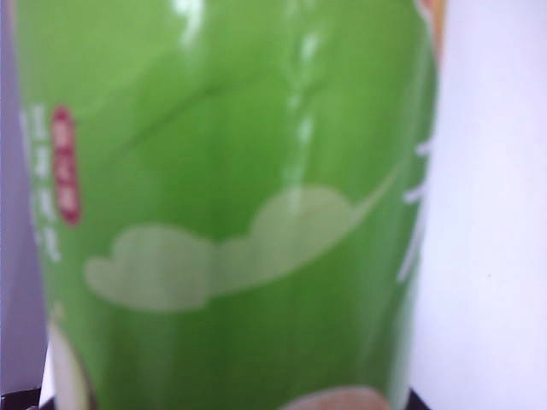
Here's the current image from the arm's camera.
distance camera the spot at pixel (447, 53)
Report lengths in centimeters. 28.8 cm
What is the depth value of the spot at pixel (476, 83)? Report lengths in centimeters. 27.6 cm
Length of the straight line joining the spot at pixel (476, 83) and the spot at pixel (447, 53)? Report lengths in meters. 0.032 m
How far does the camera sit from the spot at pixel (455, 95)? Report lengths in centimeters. 27.8 cm
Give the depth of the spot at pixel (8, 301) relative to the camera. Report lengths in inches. 25.5 in
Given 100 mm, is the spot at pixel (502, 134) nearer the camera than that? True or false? False
